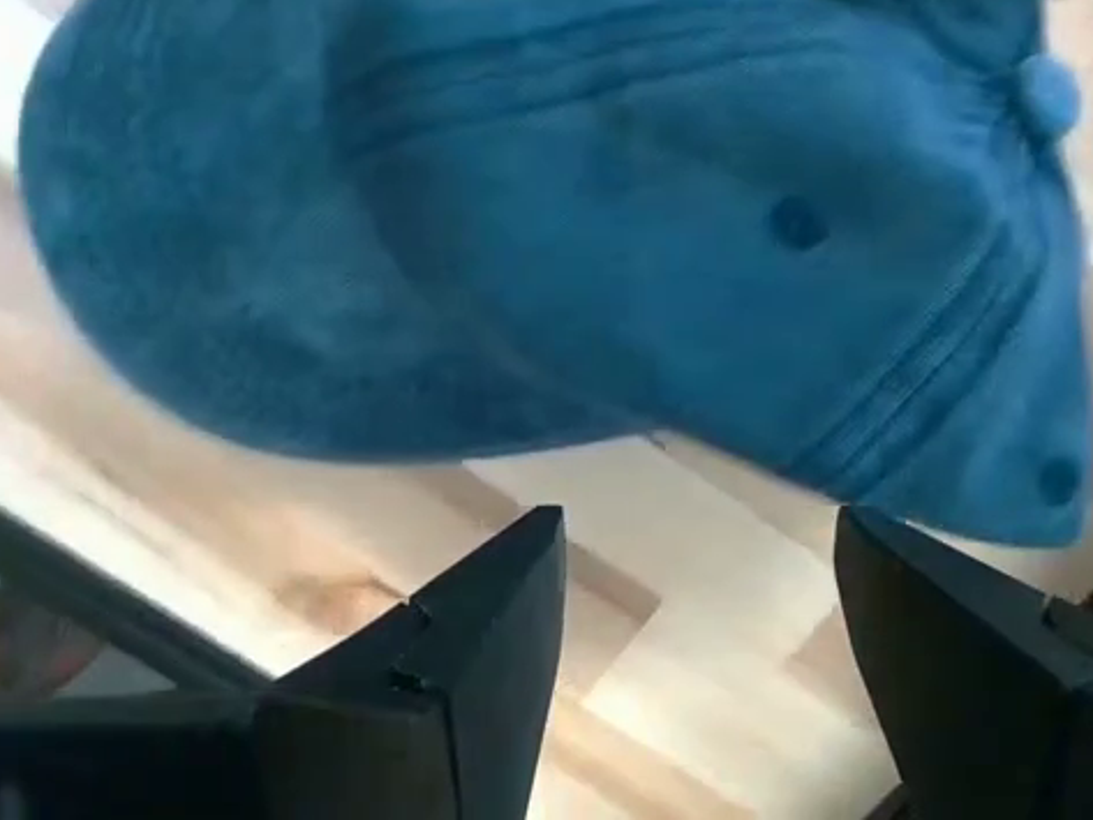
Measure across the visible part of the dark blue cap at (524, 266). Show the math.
Real span ≈ 20.4 cm
Endpoints: (49, 266), (1082, 266)
Apparent span = 1082 - 49 = 1033 px
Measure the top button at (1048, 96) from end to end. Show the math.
Real span ≈ 1.6 cm
Endpoints: (1030, 59), (1066, 132)
Apparent span = sqrt((1066 - 1030)^2 + (132 - 59)^2) = 81 px
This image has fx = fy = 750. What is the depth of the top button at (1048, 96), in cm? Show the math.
Distance = focal length * real span / apparent span = 750 * 1.6 / 81 = 14.8 cm
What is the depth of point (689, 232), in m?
0.125
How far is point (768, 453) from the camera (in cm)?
12.6
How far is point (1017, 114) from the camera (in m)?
0.147
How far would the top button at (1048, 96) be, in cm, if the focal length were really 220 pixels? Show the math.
Distance = focal length * real span / apparent span = 220 * 1.6 / 81 = 4.3 cm
